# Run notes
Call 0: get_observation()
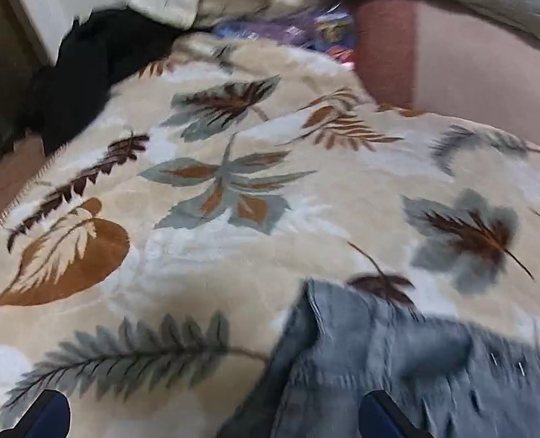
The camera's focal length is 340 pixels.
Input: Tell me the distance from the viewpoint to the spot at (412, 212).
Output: approximately 337 mm
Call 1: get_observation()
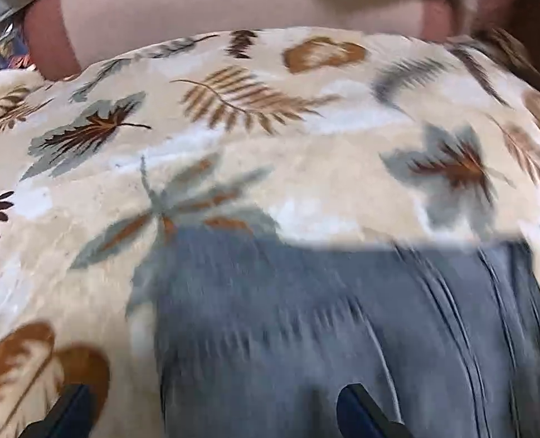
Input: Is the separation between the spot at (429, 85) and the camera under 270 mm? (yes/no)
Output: no
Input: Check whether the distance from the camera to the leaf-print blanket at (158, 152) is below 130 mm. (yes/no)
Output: no
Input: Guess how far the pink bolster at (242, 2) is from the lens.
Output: approximately 492 mm
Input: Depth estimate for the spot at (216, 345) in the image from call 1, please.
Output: approximately 140 mm
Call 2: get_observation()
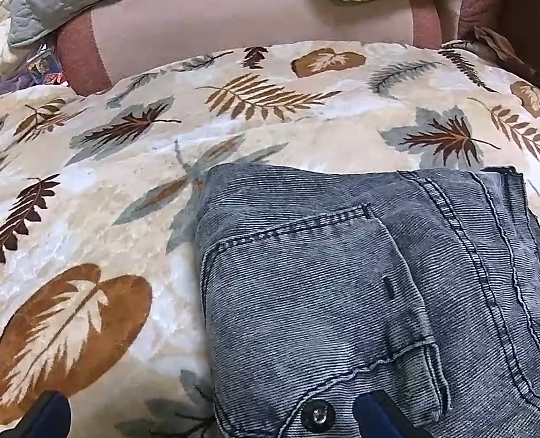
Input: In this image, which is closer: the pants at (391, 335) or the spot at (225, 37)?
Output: the pants at (391, 335)
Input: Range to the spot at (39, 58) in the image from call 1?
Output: approximately 470 mm
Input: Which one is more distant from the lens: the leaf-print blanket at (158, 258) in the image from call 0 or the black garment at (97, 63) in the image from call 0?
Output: the black garment
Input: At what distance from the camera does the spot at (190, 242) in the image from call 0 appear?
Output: approximately 306 mm
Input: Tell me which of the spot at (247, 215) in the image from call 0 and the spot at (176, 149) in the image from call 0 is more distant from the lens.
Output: the spot at (176, 149) in the image from call 0
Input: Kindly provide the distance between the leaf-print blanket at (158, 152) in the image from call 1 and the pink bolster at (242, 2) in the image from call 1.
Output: approximately 366 mm
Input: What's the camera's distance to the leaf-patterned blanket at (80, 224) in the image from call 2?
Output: approximately 279 mm
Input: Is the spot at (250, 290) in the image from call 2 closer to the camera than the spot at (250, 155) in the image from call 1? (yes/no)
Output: yes
